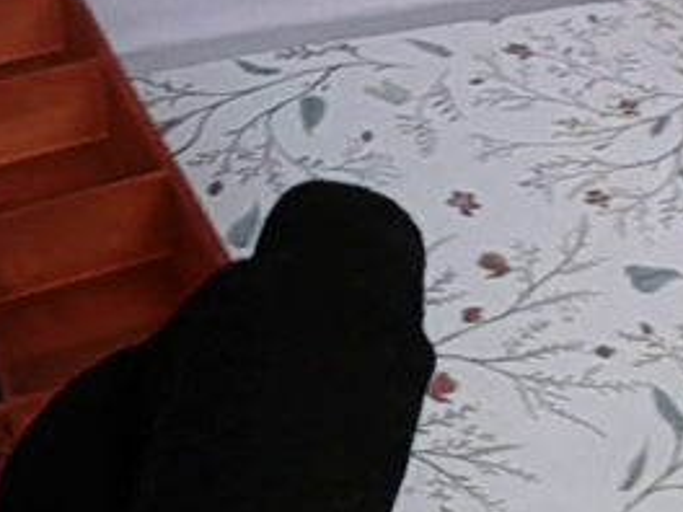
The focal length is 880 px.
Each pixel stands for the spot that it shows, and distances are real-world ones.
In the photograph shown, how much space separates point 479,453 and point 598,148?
209mm

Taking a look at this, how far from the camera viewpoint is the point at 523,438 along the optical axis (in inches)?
13.50

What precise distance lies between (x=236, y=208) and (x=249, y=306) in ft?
1.01

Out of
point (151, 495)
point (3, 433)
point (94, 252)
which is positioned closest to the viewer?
point (151, 495)

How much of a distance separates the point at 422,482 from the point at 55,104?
0.774 feet

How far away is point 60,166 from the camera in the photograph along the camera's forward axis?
40.3 centimetres

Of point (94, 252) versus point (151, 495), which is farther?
point (94, 252)

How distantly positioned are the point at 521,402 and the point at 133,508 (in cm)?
28.2

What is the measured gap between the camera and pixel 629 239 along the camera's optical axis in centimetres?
42.7

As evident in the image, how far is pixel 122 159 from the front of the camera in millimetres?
396

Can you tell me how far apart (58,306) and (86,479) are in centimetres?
25.8

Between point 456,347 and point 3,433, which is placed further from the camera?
point 456,347

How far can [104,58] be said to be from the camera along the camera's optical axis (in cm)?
38.9

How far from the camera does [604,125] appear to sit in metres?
0.48

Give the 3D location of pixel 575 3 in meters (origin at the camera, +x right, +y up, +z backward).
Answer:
(0.163, 0.168, -0.572)

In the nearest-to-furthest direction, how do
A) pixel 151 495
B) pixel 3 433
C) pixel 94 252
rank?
pixel 151 495, pixel 3 433, pixel 94 252

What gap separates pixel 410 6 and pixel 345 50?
8.8 centimetres

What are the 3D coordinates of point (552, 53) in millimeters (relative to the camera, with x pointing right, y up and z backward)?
(133, 123, -528)

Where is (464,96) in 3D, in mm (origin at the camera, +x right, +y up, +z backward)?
(69, 87, -483)

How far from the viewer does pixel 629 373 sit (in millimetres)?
370

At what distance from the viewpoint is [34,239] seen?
33.2 cm

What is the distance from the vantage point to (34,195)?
1.275 feet
